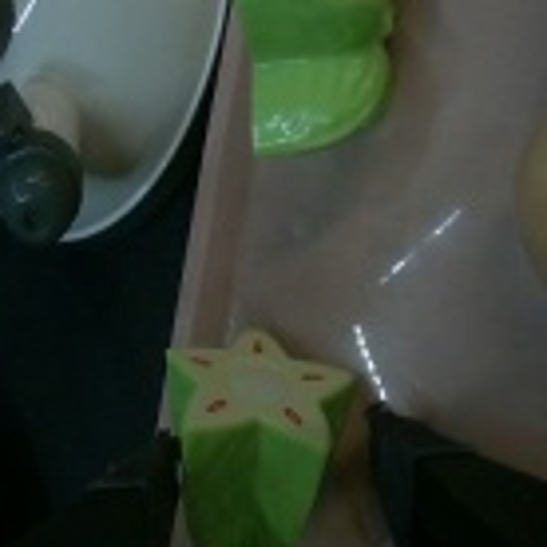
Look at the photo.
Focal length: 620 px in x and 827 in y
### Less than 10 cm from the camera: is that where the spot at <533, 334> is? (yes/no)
no

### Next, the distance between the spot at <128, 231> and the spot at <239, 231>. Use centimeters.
4.5 cm

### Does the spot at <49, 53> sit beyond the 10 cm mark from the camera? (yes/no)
yes

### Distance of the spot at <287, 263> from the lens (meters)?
0.182 m

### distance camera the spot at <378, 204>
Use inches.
6.8 in

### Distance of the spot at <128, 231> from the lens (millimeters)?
212 mm

